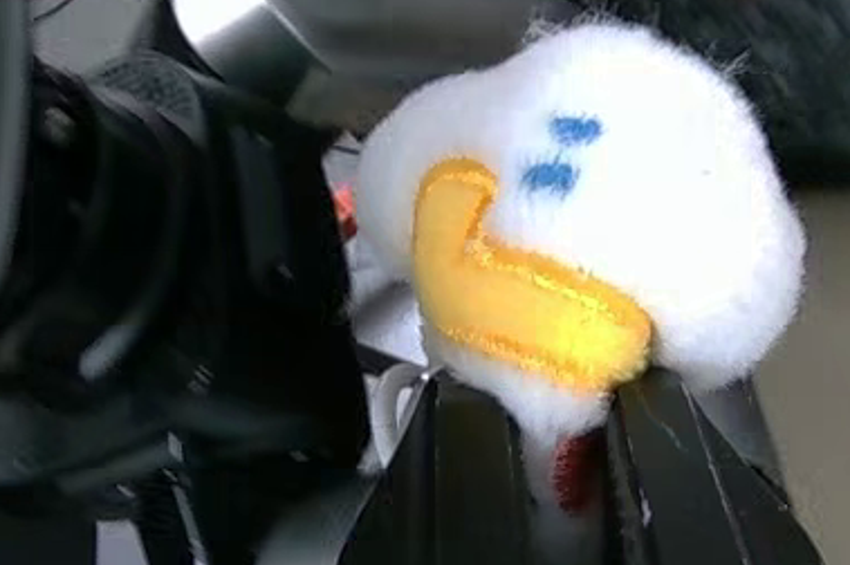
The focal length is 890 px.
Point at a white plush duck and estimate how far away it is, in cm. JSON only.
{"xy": [588, 234], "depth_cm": 8.1}
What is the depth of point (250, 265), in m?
0.180
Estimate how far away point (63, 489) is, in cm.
17.6
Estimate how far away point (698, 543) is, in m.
0.067
